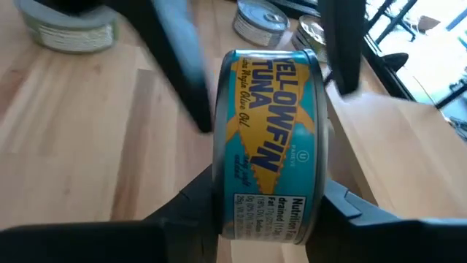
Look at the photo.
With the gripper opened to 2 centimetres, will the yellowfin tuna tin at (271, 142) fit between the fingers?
No.
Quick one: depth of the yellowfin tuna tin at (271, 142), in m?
Roughly 0.071 metres.
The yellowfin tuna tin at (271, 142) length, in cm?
Roughly 6.6 centimetres.
